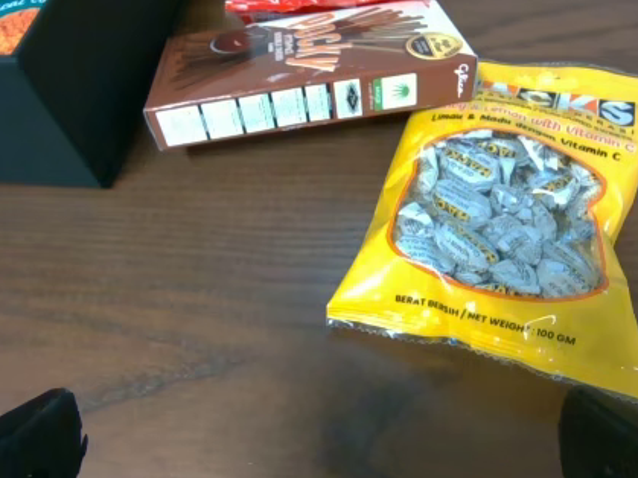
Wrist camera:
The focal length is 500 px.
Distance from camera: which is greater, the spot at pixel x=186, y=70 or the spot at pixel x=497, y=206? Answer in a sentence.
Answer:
The spot at pixel x=186, y=70 is more distant.
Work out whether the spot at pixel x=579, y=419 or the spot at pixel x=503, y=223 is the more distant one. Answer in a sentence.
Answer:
The more distant is the spot at pixel x=503, y=223.
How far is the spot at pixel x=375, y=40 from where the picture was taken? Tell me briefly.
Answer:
Depth: 23.0 centimetres.
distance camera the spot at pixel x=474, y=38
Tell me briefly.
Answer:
Roughly 28.5 centimetres.
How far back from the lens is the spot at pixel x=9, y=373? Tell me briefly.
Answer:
Estimated at 19.5 centimetres.
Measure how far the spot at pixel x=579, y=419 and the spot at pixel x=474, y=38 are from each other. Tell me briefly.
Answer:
Around 24.9 centimetres, point to point.
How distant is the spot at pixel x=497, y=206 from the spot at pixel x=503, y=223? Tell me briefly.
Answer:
Estimated: 0.8 centimetres.
